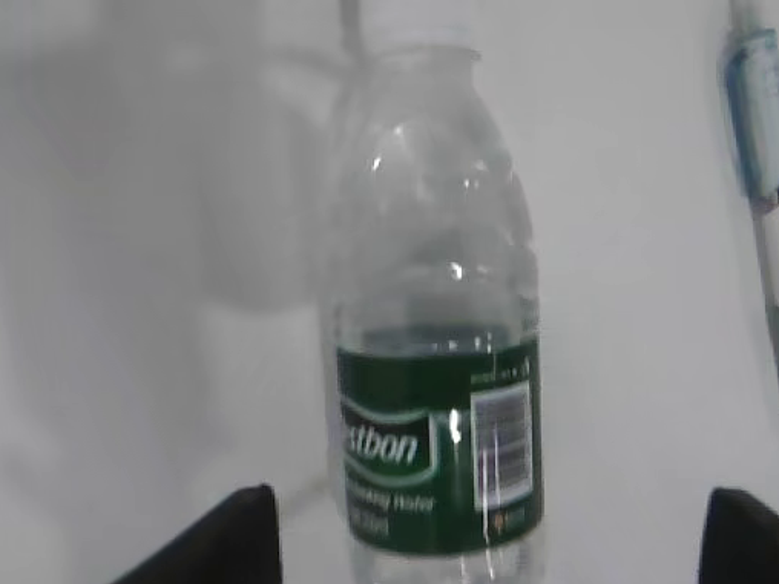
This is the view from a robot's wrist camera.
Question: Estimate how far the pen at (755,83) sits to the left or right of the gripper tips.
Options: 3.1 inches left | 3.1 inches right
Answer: 3.1 inches right

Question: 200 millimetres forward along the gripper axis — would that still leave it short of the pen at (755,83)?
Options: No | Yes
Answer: No

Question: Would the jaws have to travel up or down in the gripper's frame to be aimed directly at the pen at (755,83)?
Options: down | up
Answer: up

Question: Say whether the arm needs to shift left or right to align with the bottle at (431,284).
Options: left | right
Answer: left

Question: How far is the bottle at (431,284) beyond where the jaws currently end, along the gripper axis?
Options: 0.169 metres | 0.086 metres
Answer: 0.086 metres

